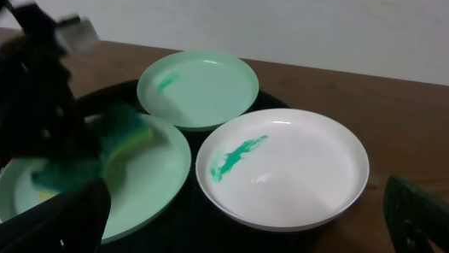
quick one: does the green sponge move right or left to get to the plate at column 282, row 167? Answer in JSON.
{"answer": "right"}
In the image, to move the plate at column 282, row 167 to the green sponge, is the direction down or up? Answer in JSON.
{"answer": "up"}
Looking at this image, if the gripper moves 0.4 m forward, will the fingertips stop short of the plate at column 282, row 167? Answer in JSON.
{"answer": false}
